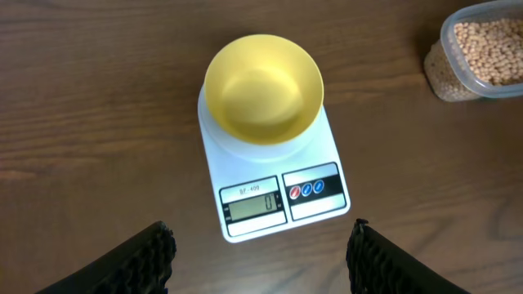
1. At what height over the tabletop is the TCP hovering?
0.225 m
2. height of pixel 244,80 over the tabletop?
0.044 m
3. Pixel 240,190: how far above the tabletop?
0.021 m
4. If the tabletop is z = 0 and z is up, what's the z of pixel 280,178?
0.022 m
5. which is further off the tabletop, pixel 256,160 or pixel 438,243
pixel 256,160
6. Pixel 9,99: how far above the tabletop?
0.000 m
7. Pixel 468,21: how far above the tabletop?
0.060 m
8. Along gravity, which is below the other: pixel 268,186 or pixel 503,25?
pixel 268,186
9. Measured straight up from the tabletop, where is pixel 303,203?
0.017 m
